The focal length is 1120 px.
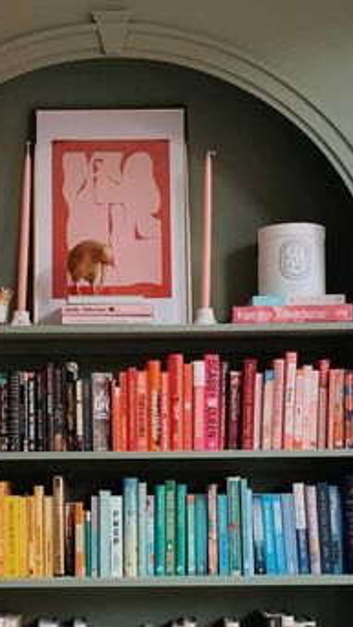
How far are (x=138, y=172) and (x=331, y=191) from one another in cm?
51

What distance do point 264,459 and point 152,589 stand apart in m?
0.44

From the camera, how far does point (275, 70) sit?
2.74m

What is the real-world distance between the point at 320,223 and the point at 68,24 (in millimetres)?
826

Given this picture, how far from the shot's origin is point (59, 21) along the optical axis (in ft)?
8.97

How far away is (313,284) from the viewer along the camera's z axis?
280cm

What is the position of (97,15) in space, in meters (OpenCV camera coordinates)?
(-0.19, -0.70, 2.72)

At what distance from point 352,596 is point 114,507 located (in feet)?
2.27

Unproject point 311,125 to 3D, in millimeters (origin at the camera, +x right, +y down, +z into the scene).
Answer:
(320, -446, 2741)

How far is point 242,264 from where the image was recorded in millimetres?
2971

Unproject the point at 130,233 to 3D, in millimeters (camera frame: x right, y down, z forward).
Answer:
(-120, -206, 2928)

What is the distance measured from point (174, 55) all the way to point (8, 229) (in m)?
0.62

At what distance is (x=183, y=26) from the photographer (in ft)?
9.01

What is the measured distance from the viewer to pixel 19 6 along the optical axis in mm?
2734

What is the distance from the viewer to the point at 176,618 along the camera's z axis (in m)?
2.85

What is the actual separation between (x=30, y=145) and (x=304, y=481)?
114 centimetres

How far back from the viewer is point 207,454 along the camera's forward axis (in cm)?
263

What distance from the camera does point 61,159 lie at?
2.95 meters
